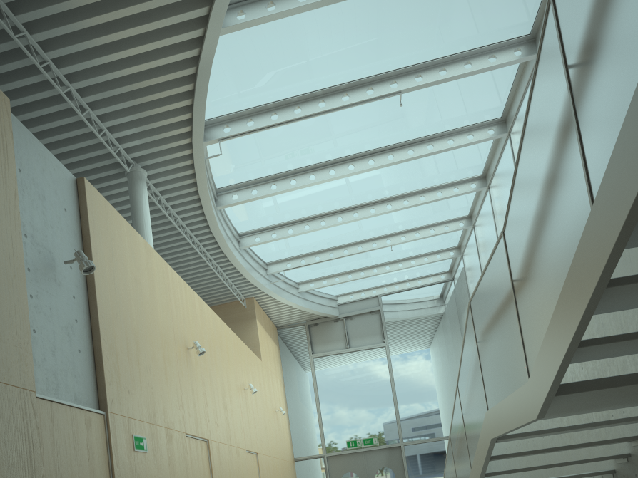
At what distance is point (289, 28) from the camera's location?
719 cm

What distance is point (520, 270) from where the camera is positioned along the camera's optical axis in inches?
148

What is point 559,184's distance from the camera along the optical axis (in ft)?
9.89

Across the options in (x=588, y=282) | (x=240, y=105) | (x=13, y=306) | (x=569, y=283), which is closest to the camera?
(x=588, y=282)

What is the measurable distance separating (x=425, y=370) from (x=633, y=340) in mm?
12530

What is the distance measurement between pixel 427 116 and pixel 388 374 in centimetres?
778

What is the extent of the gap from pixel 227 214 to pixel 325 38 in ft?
13.0

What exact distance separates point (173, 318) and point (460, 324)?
32.4 feet

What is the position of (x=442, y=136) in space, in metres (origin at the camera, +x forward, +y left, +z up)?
(9.85, -1.82, 1.43)

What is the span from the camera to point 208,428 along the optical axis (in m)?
7.58

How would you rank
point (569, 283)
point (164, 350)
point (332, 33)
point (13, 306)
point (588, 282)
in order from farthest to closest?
point (332, 33)
point (164, 350)
point (13, 306)
point (569, 283)
point (588, 282)

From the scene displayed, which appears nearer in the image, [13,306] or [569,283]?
[569,283]

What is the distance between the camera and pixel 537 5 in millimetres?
7774

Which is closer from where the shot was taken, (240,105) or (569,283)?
(569,283)

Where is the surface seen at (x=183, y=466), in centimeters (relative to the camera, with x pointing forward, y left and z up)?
(630, 150, -242)

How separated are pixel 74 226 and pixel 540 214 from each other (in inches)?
149

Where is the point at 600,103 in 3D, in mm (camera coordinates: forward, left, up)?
(2519, -1051, 479)

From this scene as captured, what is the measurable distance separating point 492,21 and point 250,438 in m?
6.79

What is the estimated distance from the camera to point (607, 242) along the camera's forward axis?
7.99 feet

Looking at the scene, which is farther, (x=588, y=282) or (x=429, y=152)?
(x=429, y=152)

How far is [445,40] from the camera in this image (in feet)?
26.0

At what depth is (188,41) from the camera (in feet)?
21.0

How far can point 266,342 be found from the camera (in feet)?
45.5
